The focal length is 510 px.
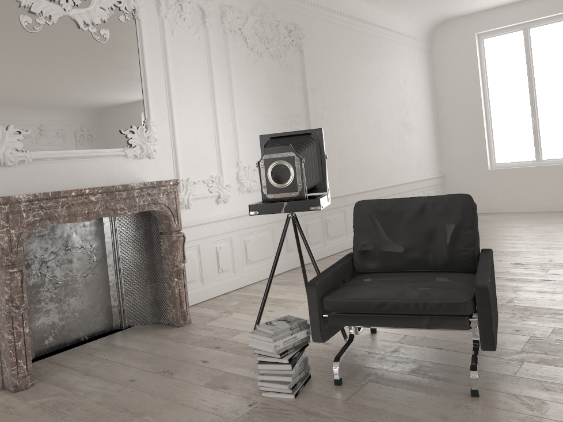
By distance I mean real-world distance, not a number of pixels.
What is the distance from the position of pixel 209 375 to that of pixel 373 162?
5.39 meters

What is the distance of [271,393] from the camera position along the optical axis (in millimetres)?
2890

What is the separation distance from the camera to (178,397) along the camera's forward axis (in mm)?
3000

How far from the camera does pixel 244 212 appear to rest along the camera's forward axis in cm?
562

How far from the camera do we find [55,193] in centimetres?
348

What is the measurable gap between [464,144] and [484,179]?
78 cm

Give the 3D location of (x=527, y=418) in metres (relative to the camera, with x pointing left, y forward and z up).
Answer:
(-1.12, 2.40, -0.94)

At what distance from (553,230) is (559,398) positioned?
208 inches

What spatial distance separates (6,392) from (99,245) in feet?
4.52

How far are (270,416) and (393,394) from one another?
2.16 feet

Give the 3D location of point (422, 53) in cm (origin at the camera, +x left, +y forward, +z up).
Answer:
(-276, 973, 308)

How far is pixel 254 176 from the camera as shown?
577 cm

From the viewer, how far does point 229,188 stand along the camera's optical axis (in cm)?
541

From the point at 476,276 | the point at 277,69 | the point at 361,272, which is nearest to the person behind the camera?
the point at 476,276

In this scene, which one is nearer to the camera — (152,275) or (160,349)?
(160,349)

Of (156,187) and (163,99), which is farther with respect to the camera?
(163,99)

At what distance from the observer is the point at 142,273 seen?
4502 mm

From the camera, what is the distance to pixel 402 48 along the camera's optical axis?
902 centimetres

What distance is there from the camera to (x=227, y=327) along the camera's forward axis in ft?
13.9

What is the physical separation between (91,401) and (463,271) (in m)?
2.37

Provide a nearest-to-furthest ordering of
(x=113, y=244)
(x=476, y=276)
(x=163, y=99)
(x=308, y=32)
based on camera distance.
(x=476, y=276) → (x=113, y=244) → (x=163, y=99) → (x=308, y=32)

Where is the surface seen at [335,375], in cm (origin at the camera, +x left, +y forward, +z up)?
(-30, 295, -92)

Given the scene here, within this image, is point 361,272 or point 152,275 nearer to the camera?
point 361,272
